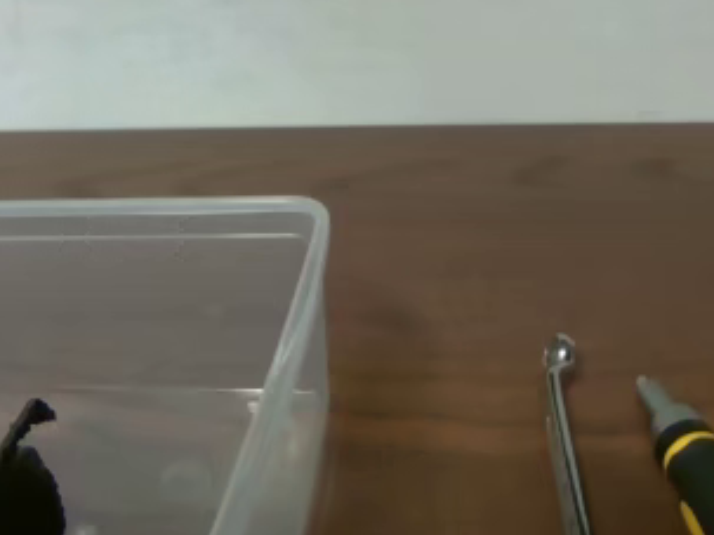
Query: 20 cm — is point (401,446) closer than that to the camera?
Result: No.
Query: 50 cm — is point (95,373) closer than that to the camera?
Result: Yes.
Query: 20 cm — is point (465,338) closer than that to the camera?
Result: No.
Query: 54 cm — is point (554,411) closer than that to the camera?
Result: Yes.
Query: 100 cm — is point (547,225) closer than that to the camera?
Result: Yes.
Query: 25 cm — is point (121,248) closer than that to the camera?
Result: No.
